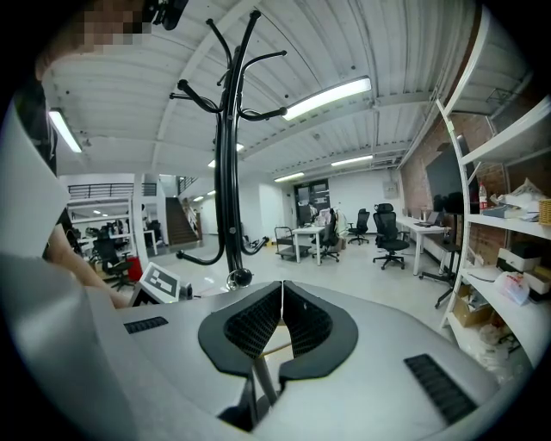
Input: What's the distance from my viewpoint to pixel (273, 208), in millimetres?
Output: about 4977 millimetres
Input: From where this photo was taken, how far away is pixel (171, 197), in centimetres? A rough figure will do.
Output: about 488 centimetres
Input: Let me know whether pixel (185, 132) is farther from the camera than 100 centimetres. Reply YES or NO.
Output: YES
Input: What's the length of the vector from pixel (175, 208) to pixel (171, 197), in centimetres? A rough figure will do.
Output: about 51 centimetres
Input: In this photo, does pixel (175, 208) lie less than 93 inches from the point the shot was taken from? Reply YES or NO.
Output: NO
